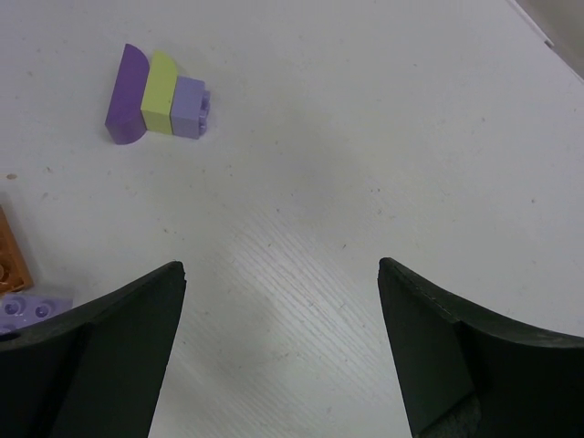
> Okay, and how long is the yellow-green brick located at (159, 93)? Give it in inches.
Around 2 in
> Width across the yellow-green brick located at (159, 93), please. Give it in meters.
Around 0.02 m
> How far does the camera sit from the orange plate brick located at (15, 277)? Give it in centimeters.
Around 22 cm
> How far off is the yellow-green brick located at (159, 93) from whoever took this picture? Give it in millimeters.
Around 246 mm
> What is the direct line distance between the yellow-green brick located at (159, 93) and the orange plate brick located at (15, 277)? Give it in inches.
Around 6 in
